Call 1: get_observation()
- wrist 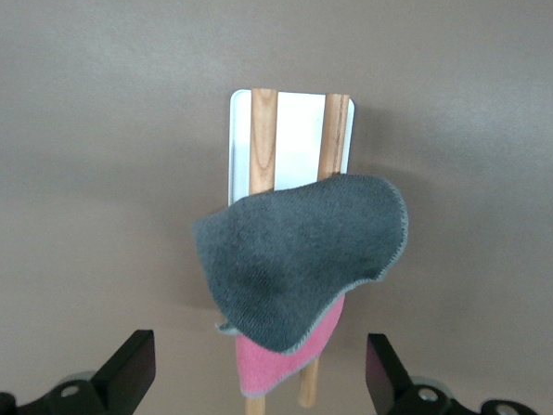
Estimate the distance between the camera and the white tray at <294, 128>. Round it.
31 cm or so.

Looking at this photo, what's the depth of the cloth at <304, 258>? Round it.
Its depth is about 21 cm.

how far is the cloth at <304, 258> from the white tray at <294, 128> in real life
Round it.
Looks like 14 cm.

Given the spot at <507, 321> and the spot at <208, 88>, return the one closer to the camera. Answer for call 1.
That would be the spot at <208, 88>.

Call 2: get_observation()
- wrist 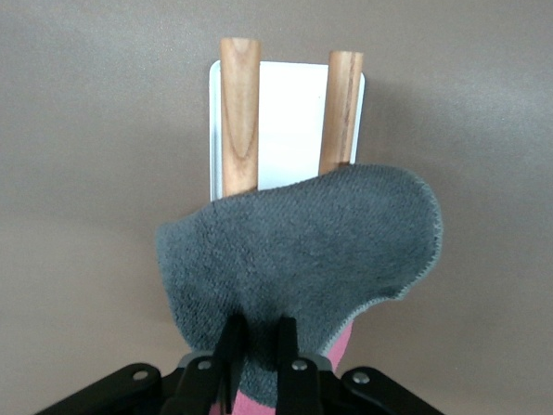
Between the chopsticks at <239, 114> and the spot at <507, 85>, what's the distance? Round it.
Roughly 22 cm.

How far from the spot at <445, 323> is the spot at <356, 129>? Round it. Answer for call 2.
Around 19 cm.

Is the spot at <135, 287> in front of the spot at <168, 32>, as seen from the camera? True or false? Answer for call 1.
false

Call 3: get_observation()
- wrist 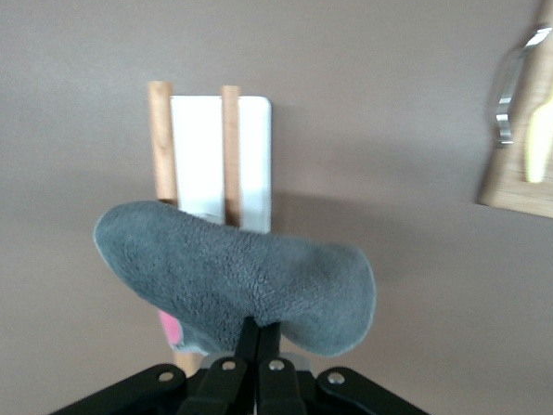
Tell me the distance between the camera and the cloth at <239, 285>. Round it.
Maybe 15 cm.

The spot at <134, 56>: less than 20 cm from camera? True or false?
false

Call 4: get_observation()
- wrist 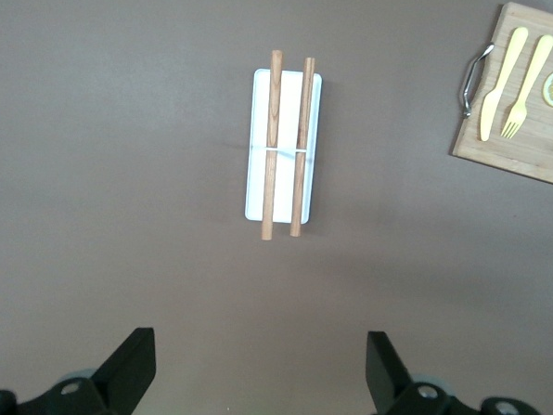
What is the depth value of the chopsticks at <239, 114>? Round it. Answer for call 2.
I'd say 13 cm.

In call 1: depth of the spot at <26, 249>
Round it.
Depth: 36 cm.

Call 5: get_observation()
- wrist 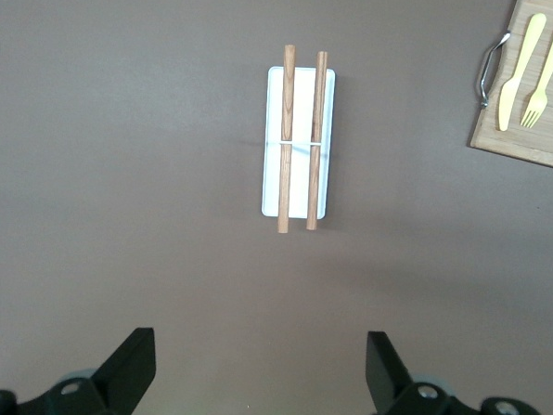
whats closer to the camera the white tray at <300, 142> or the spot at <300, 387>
The white tray at <300, 142> is in front.

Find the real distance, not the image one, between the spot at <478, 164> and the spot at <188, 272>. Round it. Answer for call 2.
They're about 23 cm apart.

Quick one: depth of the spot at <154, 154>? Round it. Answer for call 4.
59 cm, roughly.

